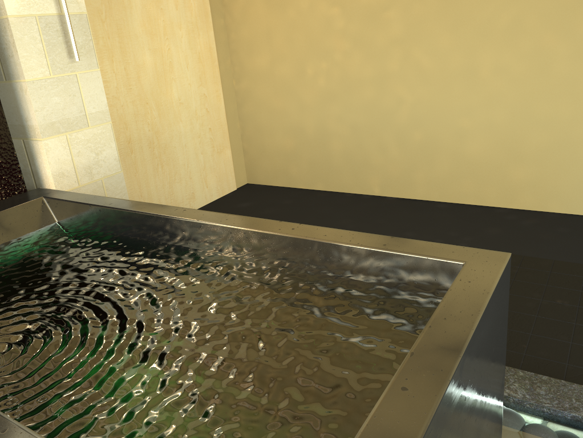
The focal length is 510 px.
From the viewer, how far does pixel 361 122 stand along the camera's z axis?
12.9 feet

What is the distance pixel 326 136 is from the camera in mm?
4150

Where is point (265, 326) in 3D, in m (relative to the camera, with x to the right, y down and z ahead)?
(-0.07, 0.28, 1.32)

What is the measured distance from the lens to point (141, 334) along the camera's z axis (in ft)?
4.41

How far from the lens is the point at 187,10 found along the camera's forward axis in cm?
390

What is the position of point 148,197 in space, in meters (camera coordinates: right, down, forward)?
(-1.07, -0.16, 3.78)

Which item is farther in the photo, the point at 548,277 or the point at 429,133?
the point at 429,133

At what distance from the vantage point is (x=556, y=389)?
1.78 metres

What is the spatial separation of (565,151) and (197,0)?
291cm

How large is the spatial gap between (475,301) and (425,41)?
2777 mm

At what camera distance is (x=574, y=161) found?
3235 mm

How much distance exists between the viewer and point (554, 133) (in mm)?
3238

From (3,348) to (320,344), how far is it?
849 millimetres

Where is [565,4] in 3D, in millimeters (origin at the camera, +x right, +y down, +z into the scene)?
(1612, -1264, 2961)

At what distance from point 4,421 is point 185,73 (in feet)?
11.2

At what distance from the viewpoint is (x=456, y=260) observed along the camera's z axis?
4.29 feet

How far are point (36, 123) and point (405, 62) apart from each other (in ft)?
7.95

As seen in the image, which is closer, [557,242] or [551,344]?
[551,344]

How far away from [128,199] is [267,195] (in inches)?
57.1

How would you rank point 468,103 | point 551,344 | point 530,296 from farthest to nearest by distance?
point 468,103
point 530,296
point 551,344

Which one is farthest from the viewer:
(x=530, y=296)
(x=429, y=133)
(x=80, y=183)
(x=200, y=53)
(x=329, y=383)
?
(x=200, y=53)

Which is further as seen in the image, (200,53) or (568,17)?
(200,53)

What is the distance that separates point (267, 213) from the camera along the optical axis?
3.96 m
